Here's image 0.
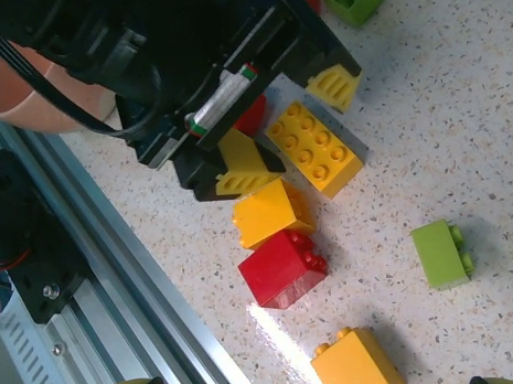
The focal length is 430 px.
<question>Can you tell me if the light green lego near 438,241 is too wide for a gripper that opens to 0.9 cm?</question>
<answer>Yes.</answer>
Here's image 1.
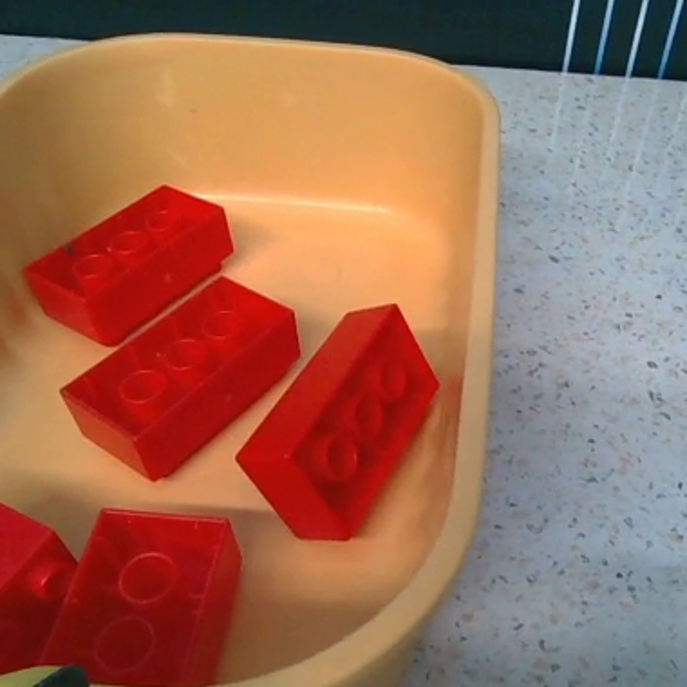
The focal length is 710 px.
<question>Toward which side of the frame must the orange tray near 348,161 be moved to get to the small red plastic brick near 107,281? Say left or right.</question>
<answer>Left.</answer>
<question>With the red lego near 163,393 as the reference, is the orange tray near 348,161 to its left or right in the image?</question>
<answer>Right.</answer>
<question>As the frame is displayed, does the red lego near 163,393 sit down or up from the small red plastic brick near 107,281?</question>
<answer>Down.</answer>
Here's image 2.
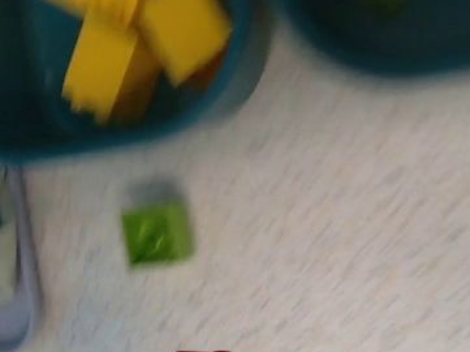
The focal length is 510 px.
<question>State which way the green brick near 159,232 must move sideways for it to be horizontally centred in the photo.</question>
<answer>Right.</answer>
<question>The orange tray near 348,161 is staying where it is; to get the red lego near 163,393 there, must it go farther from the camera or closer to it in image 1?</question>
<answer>Farther.</answer>
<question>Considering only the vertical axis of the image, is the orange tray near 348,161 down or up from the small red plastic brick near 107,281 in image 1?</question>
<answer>Up.</answer>
